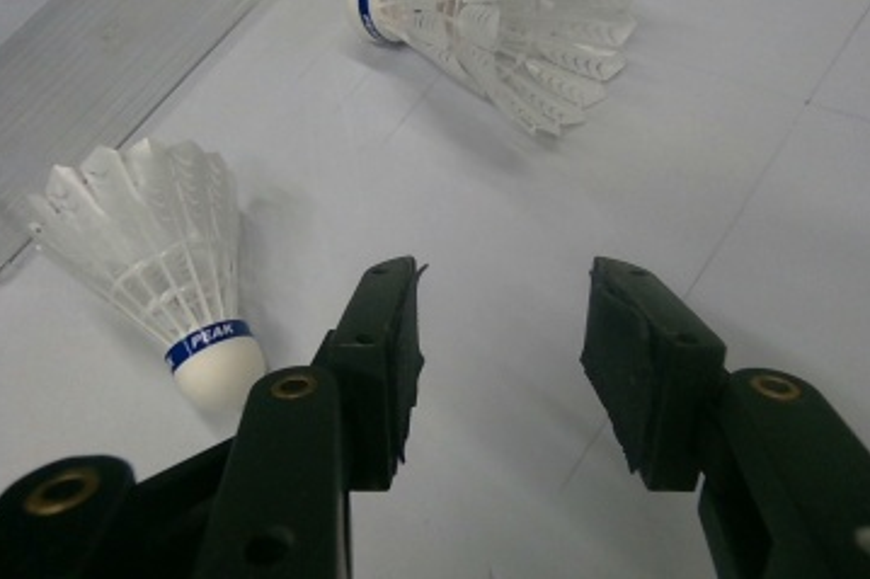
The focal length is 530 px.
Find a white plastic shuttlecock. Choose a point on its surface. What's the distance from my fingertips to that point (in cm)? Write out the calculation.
Where the fingertips would meet: at (503, 318), depth ≈ 11.2 cm
White plastic shuttlecock: at (132, 214), depth ≈ 15.1 cm
Forward = object depth - fingertip depth = 15.1 - 11.2 = 3.9 cm
Right of the fingertips ≈ -10.4 cm
Down from the fingertips ≈ -2.8 cm
Distance = √(forward² + right² + down²) = √(3.9² + (-10.4)² + (-2.8)²) = 11.5 cm
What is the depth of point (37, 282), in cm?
22.1
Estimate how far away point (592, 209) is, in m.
0.166
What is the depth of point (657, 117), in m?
0.173
